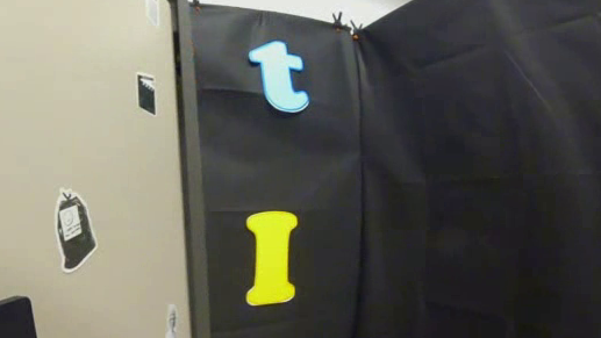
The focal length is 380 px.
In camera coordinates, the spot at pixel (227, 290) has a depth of 102.9 cm.
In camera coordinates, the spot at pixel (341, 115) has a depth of 129.9 cm.
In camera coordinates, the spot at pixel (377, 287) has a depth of 120.1 cm.
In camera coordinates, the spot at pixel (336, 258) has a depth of 122.2 cm.
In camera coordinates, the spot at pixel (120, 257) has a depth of 24.5 cm.
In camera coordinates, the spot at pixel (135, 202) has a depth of 28.4 cm.
